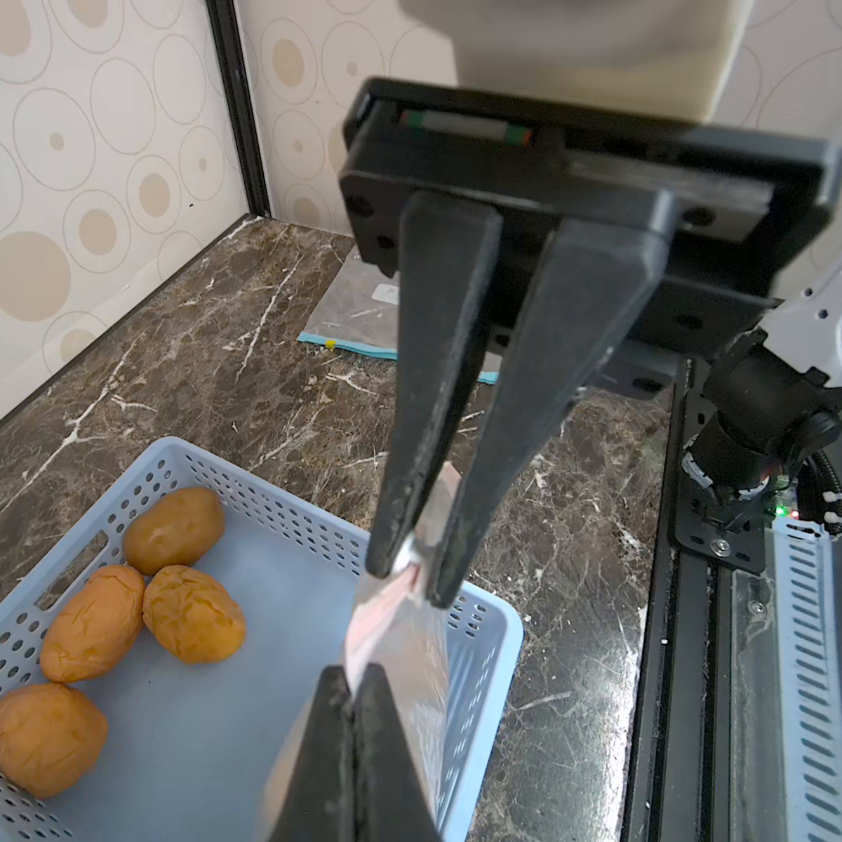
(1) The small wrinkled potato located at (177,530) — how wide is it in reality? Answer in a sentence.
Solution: The width of the small wrinkled potato located at (177,530) is 5.9 cm.
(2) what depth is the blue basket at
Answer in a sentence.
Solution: Relative to the camera, the blue basket sits at a depth of 36.3 cm.
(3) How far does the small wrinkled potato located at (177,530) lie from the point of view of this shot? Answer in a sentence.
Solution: The small wrinkled potato located at (177,530) sits 40.7 cm from the camera.
